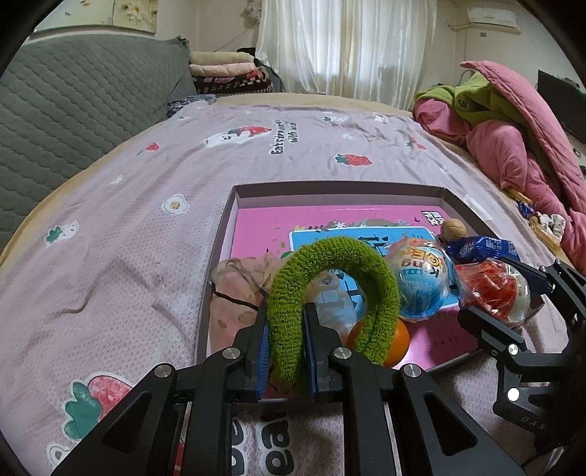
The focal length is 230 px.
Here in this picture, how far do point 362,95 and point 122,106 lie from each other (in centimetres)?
255.1

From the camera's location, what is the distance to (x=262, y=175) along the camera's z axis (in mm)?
328

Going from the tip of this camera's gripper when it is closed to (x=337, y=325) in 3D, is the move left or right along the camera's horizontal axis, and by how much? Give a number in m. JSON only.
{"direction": "right", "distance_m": 0.030}

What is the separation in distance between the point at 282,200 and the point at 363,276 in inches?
7.10

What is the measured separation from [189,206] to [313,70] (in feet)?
8.647

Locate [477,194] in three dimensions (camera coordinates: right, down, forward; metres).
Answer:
(0.384, -0.115, 0.332)

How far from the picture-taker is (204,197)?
0.275m

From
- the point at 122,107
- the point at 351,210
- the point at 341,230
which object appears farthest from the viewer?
the point at 122,107

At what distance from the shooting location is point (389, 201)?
27.5 centimetres

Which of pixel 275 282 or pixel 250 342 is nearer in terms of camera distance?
pixel 250 342

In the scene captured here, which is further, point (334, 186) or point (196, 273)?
point (334, 186)

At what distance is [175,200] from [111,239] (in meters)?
0.097

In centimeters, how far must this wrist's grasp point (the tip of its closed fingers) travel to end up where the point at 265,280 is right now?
2.6

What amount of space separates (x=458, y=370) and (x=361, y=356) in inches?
4.55

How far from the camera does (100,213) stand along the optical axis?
0.248 meters

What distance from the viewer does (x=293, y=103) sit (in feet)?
3.012

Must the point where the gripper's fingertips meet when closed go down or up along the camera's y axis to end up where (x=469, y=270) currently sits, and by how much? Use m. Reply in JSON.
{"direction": "up", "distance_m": 0.021}

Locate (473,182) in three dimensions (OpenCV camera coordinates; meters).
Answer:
(0.416, -0.154, 0.367)

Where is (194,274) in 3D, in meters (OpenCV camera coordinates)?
(-0.085, 0.021, 0.190)

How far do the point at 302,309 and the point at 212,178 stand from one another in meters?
0.274

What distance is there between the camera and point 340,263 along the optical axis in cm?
10.5

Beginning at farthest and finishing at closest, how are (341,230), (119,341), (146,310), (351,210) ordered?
(351,210)
(341,230)
(146,310)
(119,341)

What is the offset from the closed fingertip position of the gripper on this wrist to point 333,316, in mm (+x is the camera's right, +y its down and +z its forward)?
(28, 6, 5)

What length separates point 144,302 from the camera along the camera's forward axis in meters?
0.167

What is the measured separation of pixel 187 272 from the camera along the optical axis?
0.191 meters

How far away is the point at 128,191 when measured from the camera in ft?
0.945

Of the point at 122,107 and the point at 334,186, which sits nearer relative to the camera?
the point at 334,186
